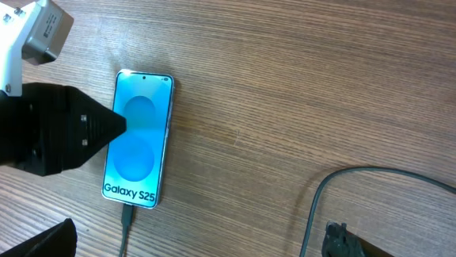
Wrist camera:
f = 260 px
The hand-frame displacement from the fingertips to the phone seen at (143,90) is 6.3 centimetres left, 0.6 centimetres up and 20.6 centimetres forward.
